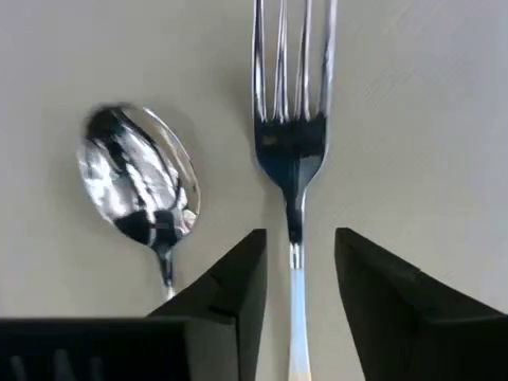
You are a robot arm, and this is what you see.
to point at the spoon @ [139, 191] how must the gripper move in left right and up down
Report lengths in m. Answer: 0.053 metres to the left, 0.018 metres up
In 3D, how far are the fingertips from the fork @ [291, 138]? Report lengths in m. Answer: 0.036 metres
